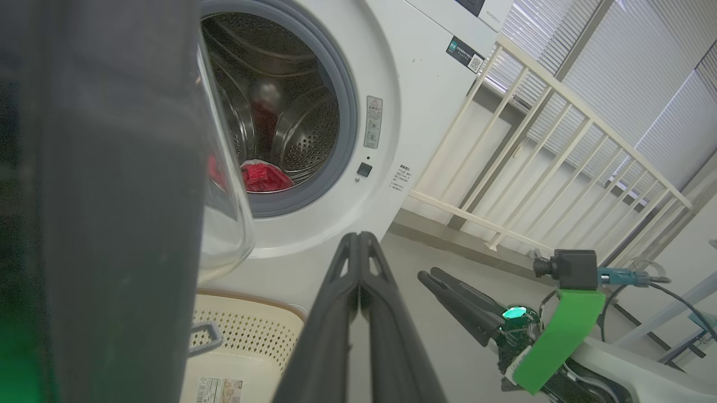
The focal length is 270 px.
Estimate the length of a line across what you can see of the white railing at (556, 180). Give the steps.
Physical span ~ 78.9 cm
Opposite edges: (518, 241), (598, 116)
Span in the image = sqrt((598 - 518)**2 + (241 - 116)**2) = 148 px
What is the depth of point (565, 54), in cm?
135.2
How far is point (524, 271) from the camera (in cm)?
171.0
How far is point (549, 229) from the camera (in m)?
1.72
